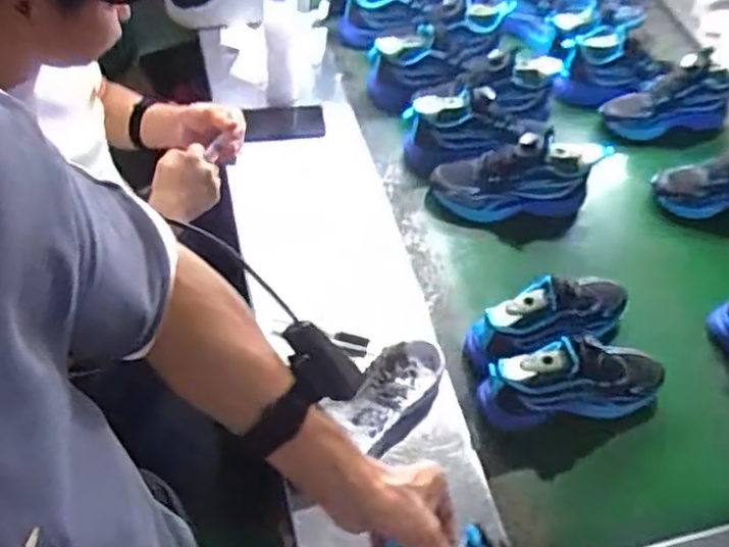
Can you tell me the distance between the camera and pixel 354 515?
523mm

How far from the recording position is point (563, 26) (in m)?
1.405

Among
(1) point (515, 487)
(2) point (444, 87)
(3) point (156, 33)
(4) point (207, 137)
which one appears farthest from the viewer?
(3) point (156, 33)

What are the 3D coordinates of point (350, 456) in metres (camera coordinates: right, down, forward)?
(-0.011, 0.135, 0.508)

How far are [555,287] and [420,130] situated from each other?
39.3 cm

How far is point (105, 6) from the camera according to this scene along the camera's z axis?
0.701 metres

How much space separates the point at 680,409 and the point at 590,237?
304 millimetres

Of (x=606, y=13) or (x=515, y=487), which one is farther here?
(x=606, y=13)

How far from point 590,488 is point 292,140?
746 mm

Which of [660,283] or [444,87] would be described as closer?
[660,283]

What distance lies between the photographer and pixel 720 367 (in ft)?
3.308

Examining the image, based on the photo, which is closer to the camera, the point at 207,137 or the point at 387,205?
the point at 207,137

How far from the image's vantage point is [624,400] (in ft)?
2.996

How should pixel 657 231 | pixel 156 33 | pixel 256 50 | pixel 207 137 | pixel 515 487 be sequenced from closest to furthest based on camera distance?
1. pixel 515 487
2. pixel 207 137
3. pixel 657 231
4. pixel 256 50
5. pixel 156 33

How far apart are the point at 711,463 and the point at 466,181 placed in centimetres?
56.1

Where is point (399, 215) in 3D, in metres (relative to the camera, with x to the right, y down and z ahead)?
(0.057, -0.094, 1.128)

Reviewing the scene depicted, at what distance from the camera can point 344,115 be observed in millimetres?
1302

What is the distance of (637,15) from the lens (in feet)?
5.102

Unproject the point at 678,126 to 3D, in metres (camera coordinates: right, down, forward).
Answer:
(0.594, -0.278, 1.299)

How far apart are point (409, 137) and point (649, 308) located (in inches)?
18.97

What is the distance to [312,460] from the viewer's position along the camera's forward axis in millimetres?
502

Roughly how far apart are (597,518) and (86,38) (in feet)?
2.652

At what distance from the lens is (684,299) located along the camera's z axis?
105.9cm
